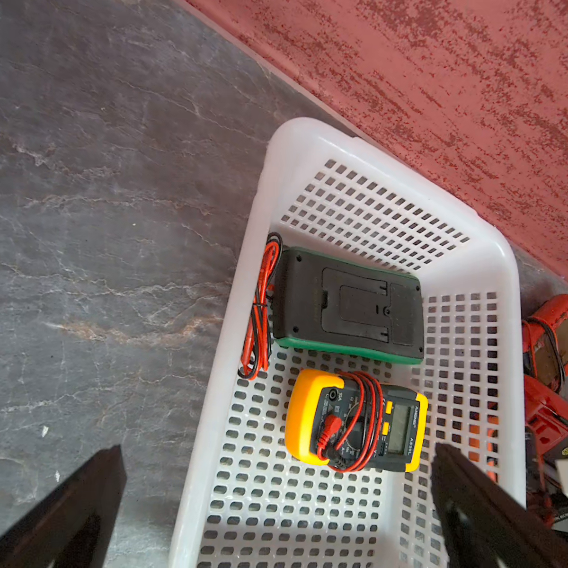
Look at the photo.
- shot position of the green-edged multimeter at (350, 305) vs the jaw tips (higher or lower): higher
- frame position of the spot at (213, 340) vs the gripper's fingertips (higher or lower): higher
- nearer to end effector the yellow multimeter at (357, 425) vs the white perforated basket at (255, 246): the white perforated basket
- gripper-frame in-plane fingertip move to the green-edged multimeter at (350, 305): right: 67 mm / down: 58 mm
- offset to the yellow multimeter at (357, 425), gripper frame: right: 65 mm / down: 121 mm / forward: 115 mm
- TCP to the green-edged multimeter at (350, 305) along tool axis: 184 mm
